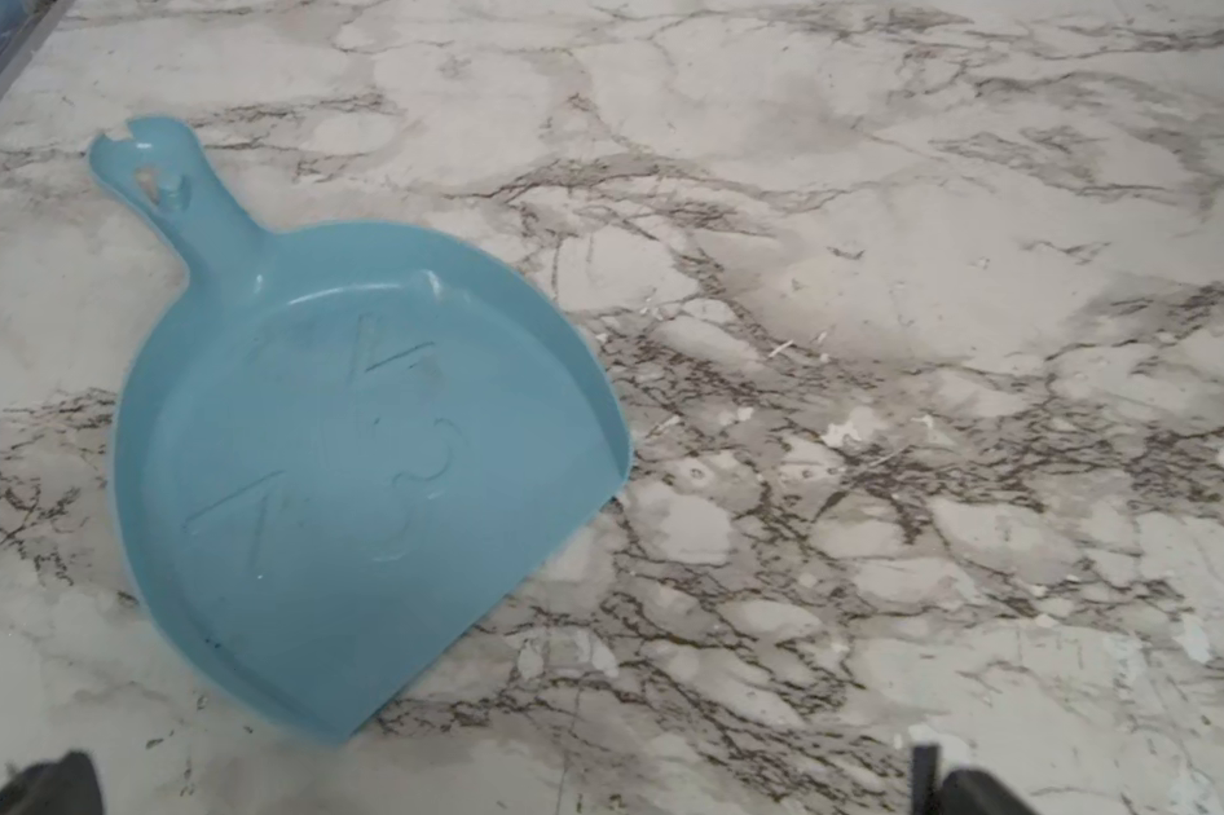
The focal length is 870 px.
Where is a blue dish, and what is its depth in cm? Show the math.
Location: (357, 456)
Edge pixels: (119, 532), (445, 235)
Size in pixels = √((445 - 119)² + (532 - 235)²) = 441 px
Physical size ≈ 13.1 cm
Depth = focal length · physical size / size in pixels = 870 · 13.1 / 441 = 25.8 cm
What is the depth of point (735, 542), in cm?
25.1
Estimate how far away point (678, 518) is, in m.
0.255
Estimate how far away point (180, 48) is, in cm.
39.9
